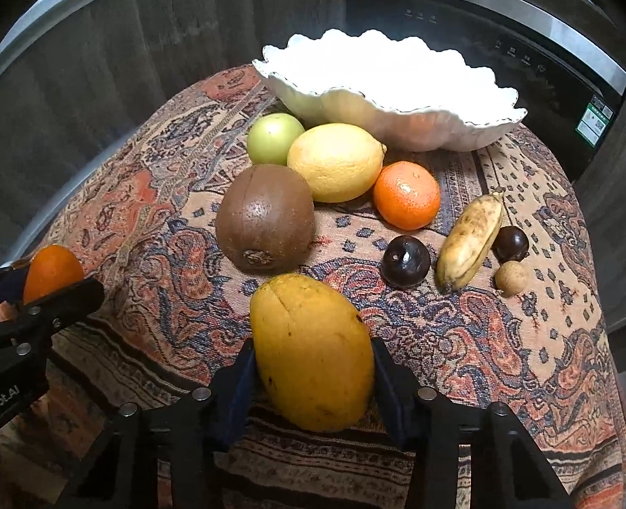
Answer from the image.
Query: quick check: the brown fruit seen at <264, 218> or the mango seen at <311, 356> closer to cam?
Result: mango
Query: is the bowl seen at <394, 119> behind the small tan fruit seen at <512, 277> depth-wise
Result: yes
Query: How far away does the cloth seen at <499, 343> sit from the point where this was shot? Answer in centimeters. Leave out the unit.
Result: 12.1
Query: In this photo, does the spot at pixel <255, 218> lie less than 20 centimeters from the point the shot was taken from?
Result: yes
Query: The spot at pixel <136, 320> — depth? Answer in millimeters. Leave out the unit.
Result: 136
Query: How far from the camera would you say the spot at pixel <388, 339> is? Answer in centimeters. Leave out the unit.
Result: 12.8
